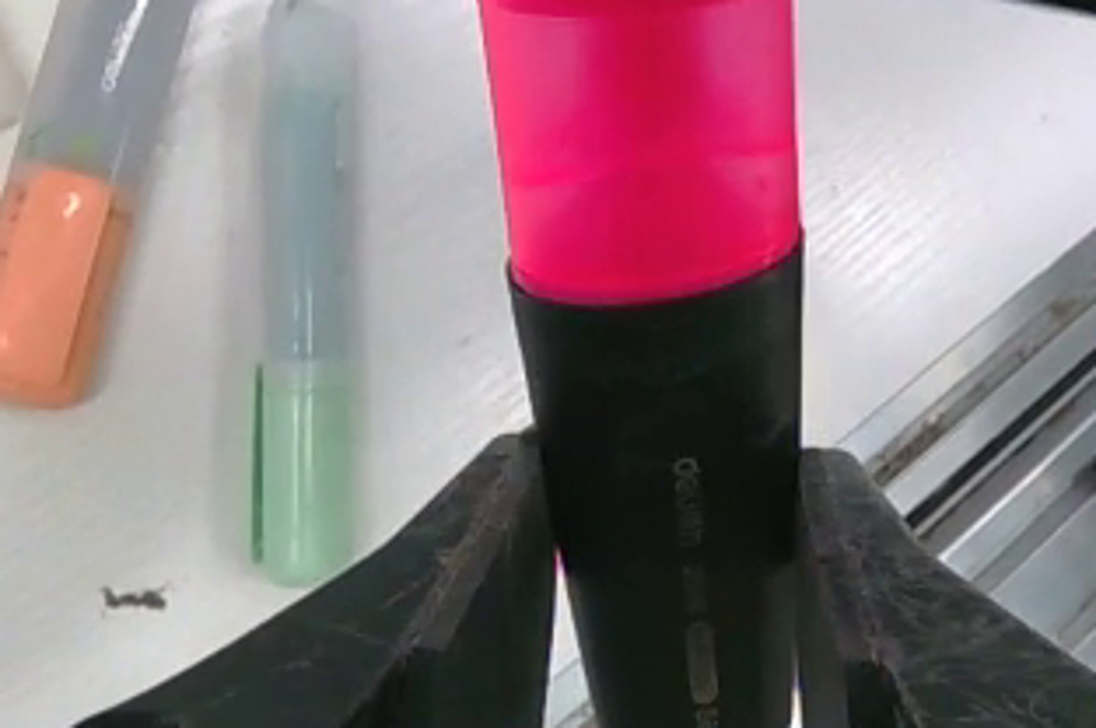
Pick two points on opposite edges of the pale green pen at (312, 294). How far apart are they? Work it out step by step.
Real span ≈ 1.8 cm
Edge pixels: (264, 294), (355, 294)
Span in the image = 355 - 264 = 91 px
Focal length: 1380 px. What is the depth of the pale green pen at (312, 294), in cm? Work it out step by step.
Depth = focal length * real span / span in the image = 1380 * 1.8 / 91 = 27.3 cm
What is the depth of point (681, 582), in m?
0.142
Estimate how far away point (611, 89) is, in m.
0.111
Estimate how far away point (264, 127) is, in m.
0.279
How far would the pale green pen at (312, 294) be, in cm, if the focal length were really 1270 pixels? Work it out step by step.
Depth = focal length * real span / span in the image = 1270 * 1.8 / 91 = 25.1 cm
